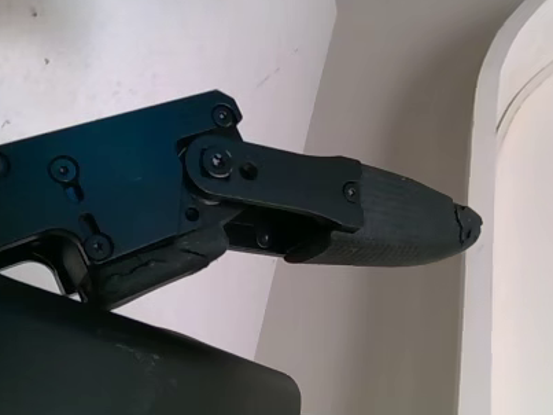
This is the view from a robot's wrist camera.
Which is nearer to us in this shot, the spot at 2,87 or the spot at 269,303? the spot at 2,87
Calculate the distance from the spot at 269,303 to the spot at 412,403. about 27.7 cm
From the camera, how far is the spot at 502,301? about 89.0 cm
